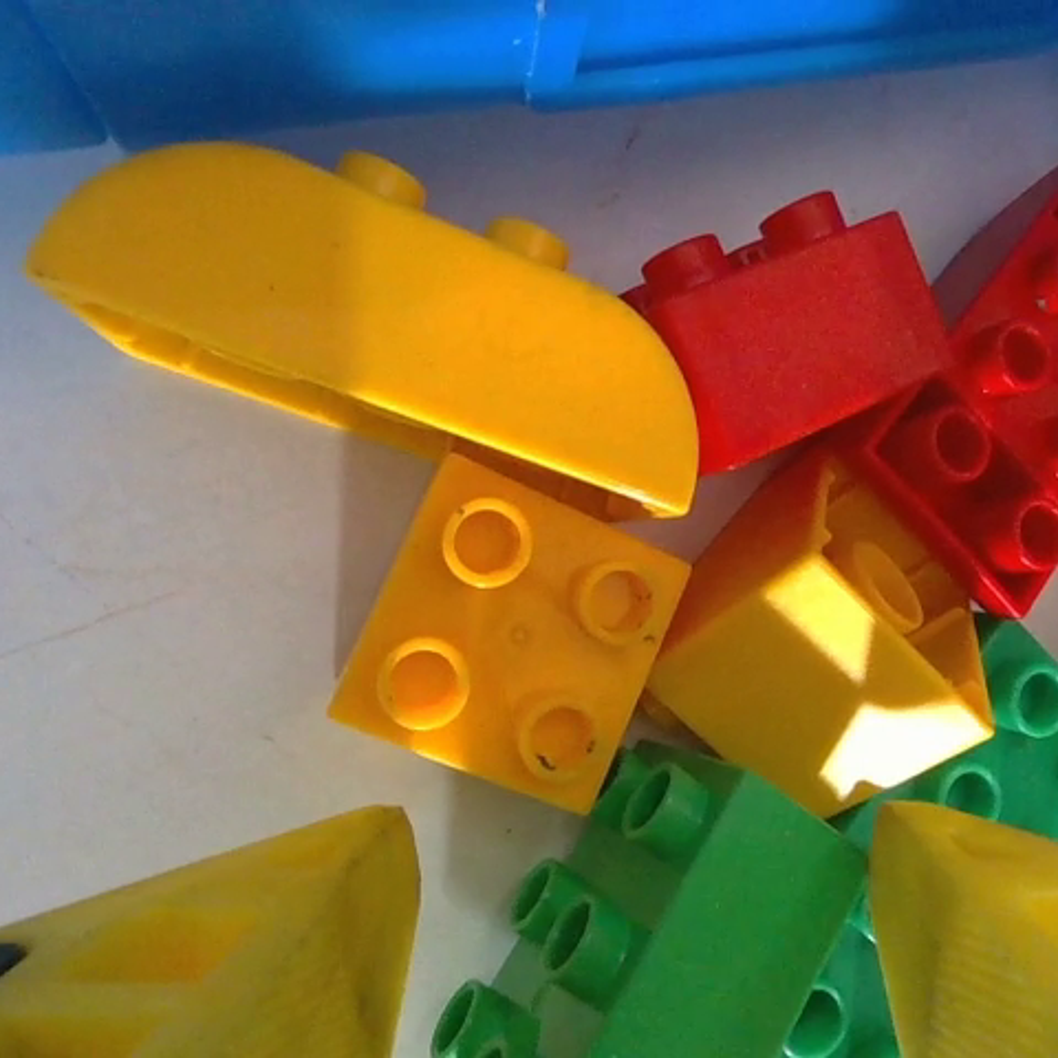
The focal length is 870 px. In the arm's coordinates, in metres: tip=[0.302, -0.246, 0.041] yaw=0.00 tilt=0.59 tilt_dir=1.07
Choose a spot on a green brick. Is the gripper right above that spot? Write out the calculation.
Green brick: pixel (677, 937)
Spot straight below the gripper: (641, 850)
Error right in the image ≈ 0.002 m
Error up in the image ≈ -0.006 m
Image right, in the arm's axes = (cos(yaw), sin(yaw)) = (cos(0.00), sin(0.00)) = (1.000, 0.000)
Image up, in the arm's axes = (-sin(yaw), cos(yaw)) = (0.000, 1.000)
Move = error right * image right + error up * image up = 0.002 * (1.000, 0.000) + (-0.006) * (0.000, 1.000) = (0.002, -0.006) m
Goal = tip + move = (0.302, -0.246) + (0.002, -0.006) = (0.304, -0.252) m
Length of the move = sqrt(0.002^2 + (-0.006)^2) = 0.006 m
Lined up (within 0.02 m)? 0.006 < 0.02, so yes
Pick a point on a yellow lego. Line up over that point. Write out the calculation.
Yellow lego: pixel (818, 660)
Spot straight below the gripper: (641, 850)
Error right in the image ≈ 0.021 m
Error up in the image ≈ 0.020 m
Image right, in the arm's axes = (cos(yaw), sin(yaw)) = (cos(0.00), sin(0.00)) = (1.000, 0.000)
Image up, in the arm's axes = (-sin(yaw), cos(yaw)) = (0.000, 1.000)
Move = error right * image right + error up * image up = 0.021 * (1.000, 0.000) + 0.020 * (0.000, 1.000) = (0.021, 0.020) m
Goal = tip + move = (0.302, -0.246) + (0.021, 0.020) = (0.323, -0.226) m
Length of the move = sqrt(0.021^2 + 0.020^2) = 0.029 m
Lined up before the move (within 0.02 m)? 0.029 >= 0.02, so no
